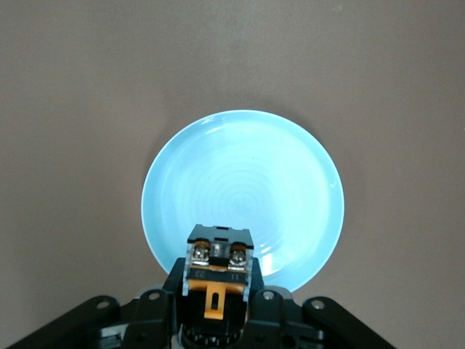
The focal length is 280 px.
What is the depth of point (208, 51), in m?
0.249
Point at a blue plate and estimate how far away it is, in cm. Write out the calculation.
Position in the image: (241, 169)
Edge pixels: (145, 181), (343, 211)
Apparent size = √((343 - 145)² + (211 - 181)²) = 200 px
Actual size ≈ 18.2 cm
Depth = focal length · actual size / apparent size = 280 · 18.2 / 200 = 25.5 cm
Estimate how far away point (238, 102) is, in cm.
25.7
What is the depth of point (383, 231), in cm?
28.3
